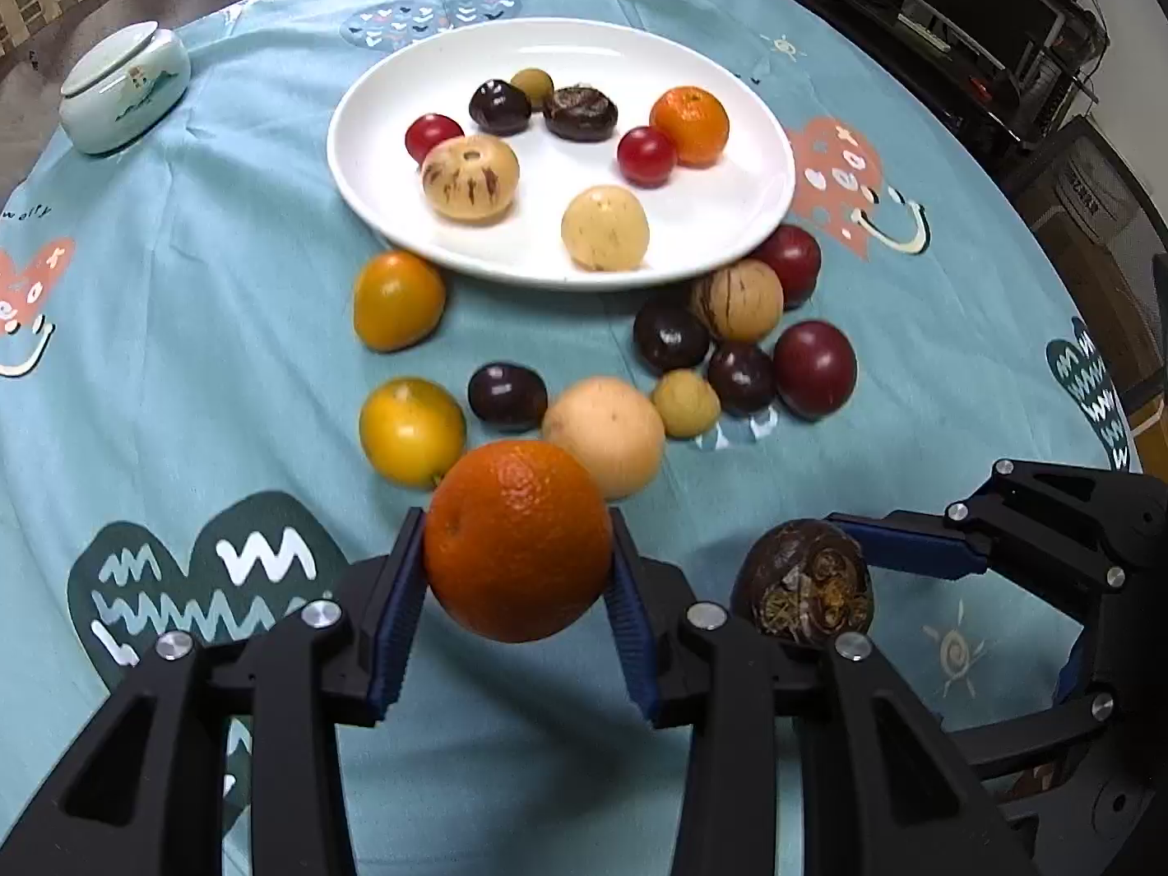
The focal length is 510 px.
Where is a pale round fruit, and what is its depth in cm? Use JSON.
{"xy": [604, 434], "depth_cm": 16.7}
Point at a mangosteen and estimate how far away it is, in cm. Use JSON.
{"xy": [806, 593], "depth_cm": 10.8}
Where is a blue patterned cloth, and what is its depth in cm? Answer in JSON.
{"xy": [183, 330], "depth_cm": 21.8}
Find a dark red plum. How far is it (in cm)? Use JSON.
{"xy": [814, 368], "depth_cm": 17.5}
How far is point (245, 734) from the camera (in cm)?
14.1
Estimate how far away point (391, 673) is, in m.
0.073
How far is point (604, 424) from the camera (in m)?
0.169
